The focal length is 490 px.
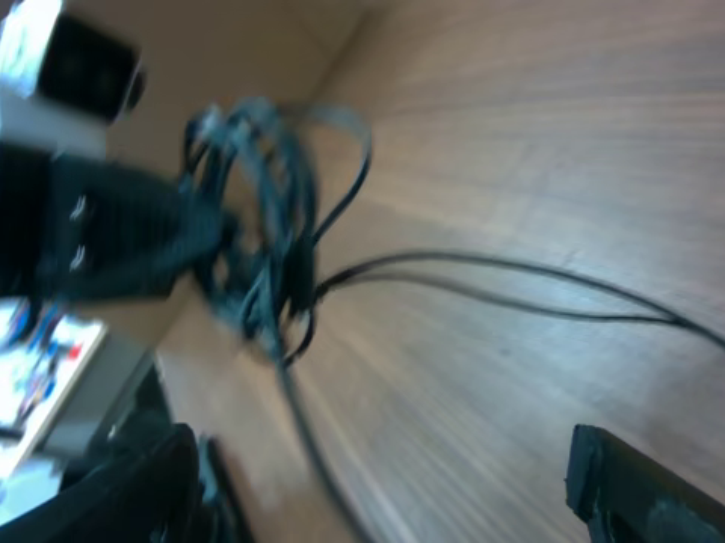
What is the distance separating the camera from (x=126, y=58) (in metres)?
0.24

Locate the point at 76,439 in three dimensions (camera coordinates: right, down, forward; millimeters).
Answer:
(-1271, 750, 2241)

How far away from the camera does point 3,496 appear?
38.9cm

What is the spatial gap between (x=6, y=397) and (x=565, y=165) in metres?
2.42

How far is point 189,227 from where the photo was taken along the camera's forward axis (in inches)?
7.78

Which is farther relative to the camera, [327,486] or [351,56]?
[351,56]

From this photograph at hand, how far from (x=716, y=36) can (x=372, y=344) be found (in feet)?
1.21

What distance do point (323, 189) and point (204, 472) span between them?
39.9cm

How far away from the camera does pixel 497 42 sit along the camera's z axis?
0.55 m

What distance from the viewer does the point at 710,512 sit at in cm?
6.0

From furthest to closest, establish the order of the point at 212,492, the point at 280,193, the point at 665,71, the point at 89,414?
the point at 89,414
the point at 212,492
the point at 665,71
the point at 280,193

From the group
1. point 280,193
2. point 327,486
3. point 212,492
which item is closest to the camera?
point 280,193

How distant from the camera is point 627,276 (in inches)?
12.07

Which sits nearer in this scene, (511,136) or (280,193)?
(280,193)

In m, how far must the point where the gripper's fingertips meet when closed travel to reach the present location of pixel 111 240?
0.16

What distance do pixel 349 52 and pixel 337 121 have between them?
20.6 cm

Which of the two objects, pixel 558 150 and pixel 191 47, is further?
pixel 191 47

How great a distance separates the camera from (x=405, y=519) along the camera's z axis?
35.1 centimetres

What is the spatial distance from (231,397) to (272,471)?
0.531 feet

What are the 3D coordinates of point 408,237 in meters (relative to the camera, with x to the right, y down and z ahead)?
(0.048, -0.035, 0.504)

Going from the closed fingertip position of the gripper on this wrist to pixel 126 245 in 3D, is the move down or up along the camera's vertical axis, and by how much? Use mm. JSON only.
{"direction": "up", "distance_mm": 45}

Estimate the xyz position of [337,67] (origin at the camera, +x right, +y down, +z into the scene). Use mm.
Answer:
(-46, -386, 924)

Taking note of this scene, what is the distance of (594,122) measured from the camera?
38.6 cm

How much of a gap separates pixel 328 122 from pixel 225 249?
663mm

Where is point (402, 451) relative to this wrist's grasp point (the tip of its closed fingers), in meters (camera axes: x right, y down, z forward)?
(0.027, 0.107, 0.288)

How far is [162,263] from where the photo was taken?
0.20 metres

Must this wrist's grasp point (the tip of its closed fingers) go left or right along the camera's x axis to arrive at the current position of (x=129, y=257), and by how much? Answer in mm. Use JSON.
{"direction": "left", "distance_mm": 99}
